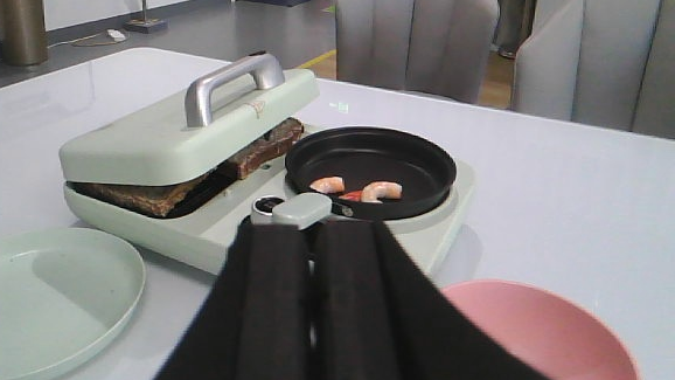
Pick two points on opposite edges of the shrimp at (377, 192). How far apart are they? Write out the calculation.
Real size ≈ 3.5 cm
Opposite edges: (362, 192), (401, 192)
Size in pixels = 401 - 362 = 39 px
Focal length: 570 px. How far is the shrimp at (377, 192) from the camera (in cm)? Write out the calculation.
Distance from the camera = focal length · real size / size in pixels = 570 · 3.5 / 39 = 51.2 cm
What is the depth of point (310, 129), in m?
0.679
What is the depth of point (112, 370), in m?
0.414
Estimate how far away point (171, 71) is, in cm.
108.3
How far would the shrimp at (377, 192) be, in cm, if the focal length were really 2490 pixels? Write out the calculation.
Distance from the camera = focal length · real size / size in pixels = 2490 · 3.5 / 39 = 223.5 cm
